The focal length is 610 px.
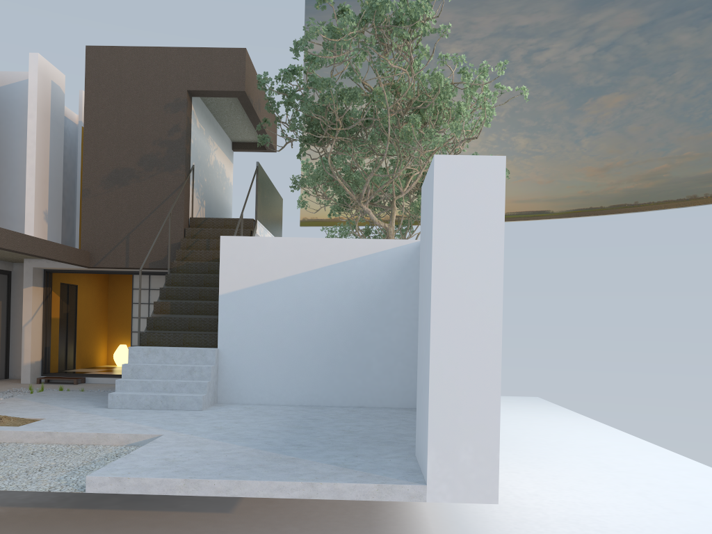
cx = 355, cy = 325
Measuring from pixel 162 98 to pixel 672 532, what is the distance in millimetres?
9704

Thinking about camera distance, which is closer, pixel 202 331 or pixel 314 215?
pixel 202 331

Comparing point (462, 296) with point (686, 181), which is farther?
point (686, 181)

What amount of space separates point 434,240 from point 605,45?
18.7 m

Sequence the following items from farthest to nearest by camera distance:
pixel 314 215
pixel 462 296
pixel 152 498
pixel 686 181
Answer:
pixel 314 215, pixel 686 181, pixel 152 498, pixel 462 296

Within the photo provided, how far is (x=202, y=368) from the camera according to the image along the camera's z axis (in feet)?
25.8

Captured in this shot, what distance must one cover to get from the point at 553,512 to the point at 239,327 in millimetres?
4505

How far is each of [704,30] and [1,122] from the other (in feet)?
59.6

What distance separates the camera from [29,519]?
18.3ft

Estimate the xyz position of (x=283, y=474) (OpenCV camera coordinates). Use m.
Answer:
(-0.52, 1.06, 4.37)

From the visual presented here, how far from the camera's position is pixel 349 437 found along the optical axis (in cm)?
589

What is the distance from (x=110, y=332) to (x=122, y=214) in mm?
4353

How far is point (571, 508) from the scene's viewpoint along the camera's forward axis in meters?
6.32

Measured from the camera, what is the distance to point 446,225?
13.7 feet

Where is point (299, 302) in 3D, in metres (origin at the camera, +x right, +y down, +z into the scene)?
(-0.76, -0.31, 8.21)

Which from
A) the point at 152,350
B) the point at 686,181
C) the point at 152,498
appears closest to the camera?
the point at 152,498

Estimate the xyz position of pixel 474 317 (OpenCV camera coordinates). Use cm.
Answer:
(80, -5, 416)

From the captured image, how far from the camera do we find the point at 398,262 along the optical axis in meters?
8.20

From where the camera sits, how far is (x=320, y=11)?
2268cm

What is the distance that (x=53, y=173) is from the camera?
448 inches

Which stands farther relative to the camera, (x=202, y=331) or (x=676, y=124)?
(x=676, y=124)

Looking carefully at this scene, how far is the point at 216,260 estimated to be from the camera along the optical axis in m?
9.91

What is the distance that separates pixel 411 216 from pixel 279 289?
892 centimetres
